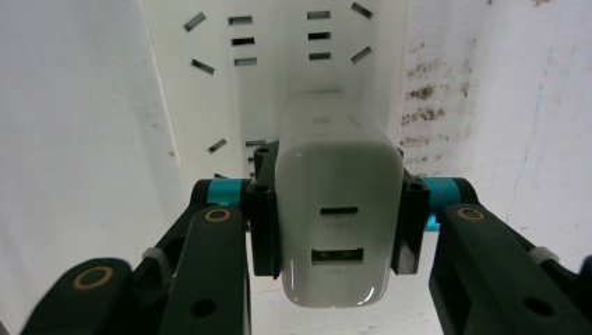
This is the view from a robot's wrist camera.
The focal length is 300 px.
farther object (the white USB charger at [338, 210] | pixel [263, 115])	pixel [263, 115]
